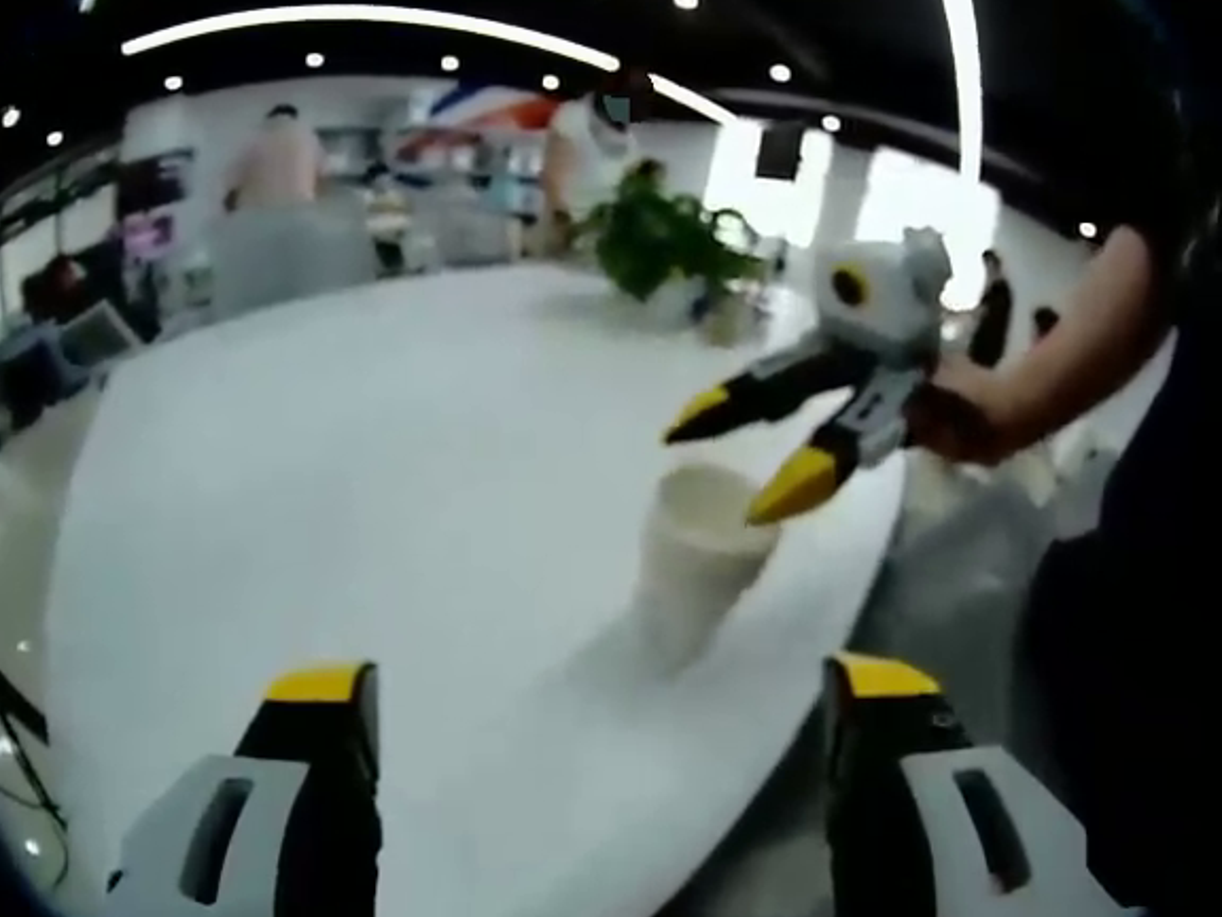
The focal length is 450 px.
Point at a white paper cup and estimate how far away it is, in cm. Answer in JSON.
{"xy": [701, 550], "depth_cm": 21.1}
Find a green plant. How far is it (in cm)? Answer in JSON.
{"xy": [650, 236], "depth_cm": 73.4}
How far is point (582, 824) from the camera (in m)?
0.18
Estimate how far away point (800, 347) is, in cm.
26.2
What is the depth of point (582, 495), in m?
0.41
